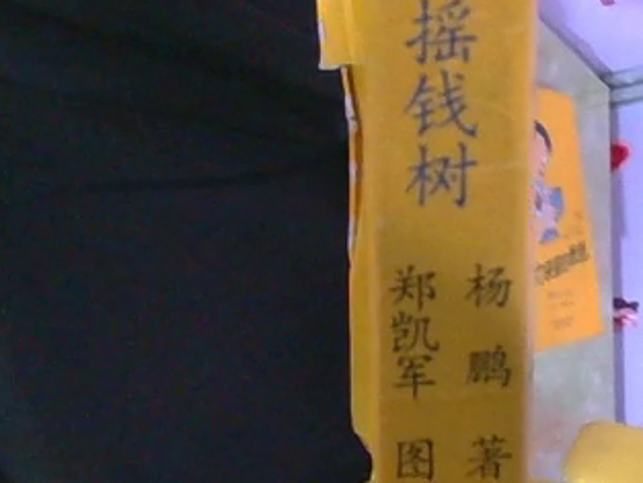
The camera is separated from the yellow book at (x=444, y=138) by 5.0 centimeters.
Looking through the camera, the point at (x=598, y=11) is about 71.9 centimeters away.
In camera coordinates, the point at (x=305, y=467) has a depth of 32.9 centimeters.
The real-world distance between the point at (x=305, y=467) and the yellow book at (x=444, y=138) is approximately 29.6 centimeters.
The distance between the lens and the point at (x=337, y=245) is 39.6 centimeters.
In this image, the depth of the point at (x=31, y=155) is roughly 29.4 centimeters.
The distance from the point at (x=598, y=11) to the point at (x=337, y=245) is 46.2 centimeters.
